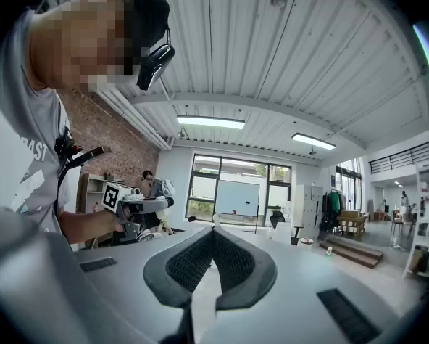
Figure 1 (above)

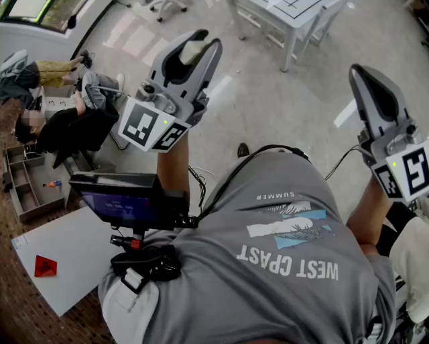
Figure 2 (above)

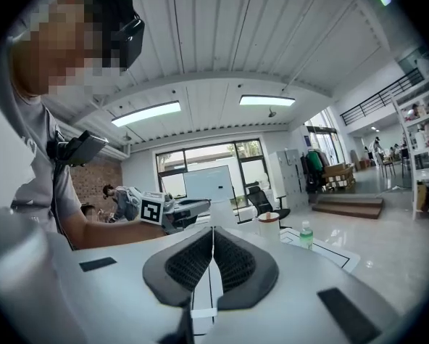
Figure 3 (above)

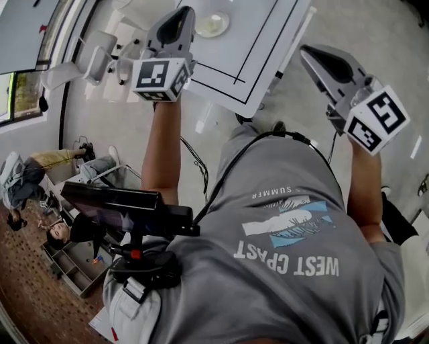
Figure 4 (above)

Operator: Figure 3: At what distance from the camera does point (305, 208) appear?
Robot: It's 2.59 m away.
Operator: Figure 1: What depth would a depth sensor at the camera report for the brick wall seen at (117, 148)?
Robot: Depth: 1.75 m.
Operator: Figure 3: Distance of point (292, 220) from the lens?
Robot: Estimated at 2.27 m.
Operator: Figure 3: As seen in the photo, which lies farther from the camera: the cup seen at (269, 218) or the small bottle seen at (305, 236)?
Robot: the cup
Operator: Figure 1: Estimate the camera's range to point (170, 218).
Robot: 3.10 m from the camera.
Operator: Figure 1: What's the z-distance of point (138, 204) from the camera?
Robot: Close to 0.23 m.
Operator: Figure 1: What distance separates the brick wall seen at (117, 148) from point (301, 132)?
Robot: 3.99 m
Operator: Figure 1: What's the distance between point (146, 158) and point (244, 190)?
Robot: My estimate is 2.86 m.
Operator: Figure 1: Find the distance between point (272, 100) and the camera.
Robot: Looks like 1.52 m.
